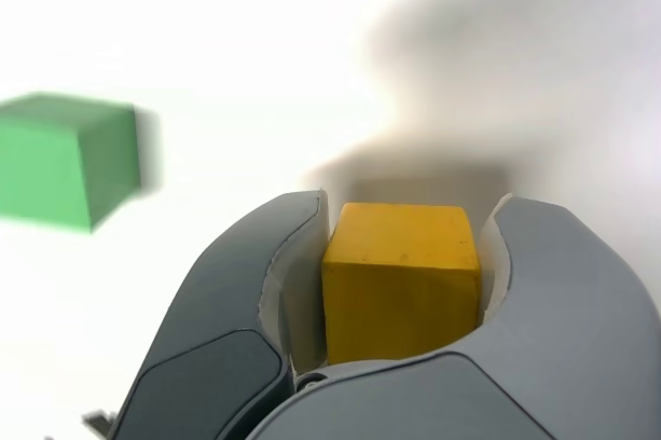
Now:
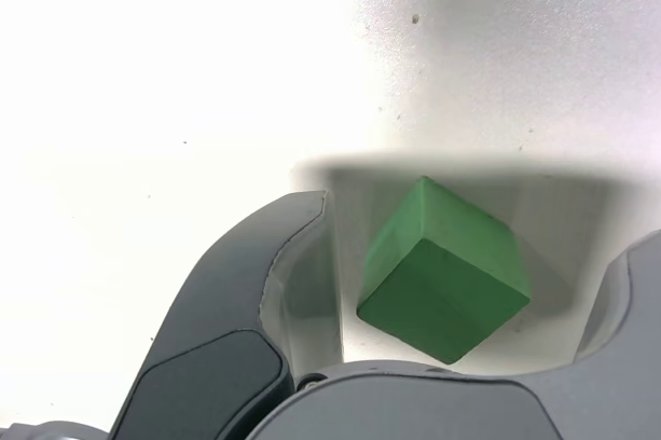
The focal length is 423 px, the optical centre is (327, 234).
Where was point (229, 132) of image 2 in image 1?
out of view
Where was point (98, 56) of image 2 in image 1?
out of view
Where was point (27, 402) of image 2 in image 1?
out of view
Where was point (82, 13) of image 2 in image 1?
out of view
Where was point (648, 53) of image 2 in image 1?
out of view
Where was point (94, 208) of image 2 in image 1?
out of view
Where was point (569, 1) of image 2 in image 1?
out of view
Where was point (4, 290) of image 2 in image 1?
out of view
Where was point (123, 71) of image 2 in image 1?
out of view
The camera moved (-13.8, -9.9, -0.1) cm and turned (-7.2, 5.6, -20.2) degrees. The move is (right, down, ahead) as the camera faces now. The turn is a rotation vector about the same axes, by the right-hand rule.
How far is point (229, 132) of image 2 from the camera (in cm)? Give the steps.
Same point in image 1: out of view, so can't triangulate
Estimated depth ≈ 15.6 cm
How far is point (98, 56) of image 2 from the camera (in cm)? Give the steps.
Same point in image 1: out of view, so can't triangulate
Estimated depth ≈ 14.8 cm
